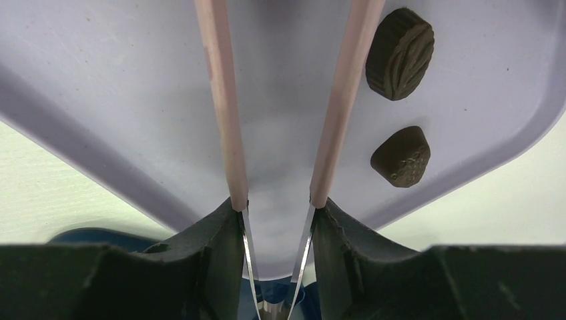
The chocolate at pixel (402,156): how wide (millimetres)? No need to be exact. I'd estimate 30 mm.
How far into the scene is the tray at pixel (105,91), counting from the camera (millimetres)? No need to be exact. Roughly 105 mm.
